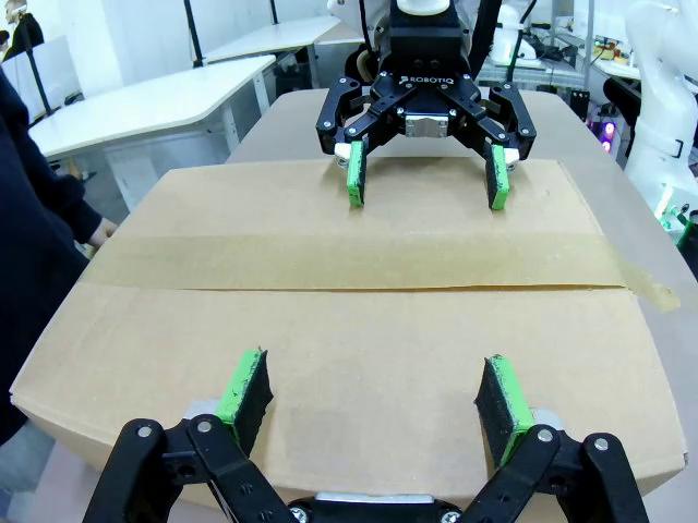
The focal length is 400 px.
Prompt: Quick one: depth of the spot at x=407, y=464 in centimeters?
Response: Approx. 12.5 cm

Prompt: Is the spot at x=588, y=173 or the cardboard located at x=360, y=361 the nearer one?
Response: The cardboard located at x=360, y=361

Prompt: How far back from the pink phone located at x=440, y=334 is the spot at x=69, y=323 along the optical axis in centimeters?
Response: This photo doesn't show any pink phone.

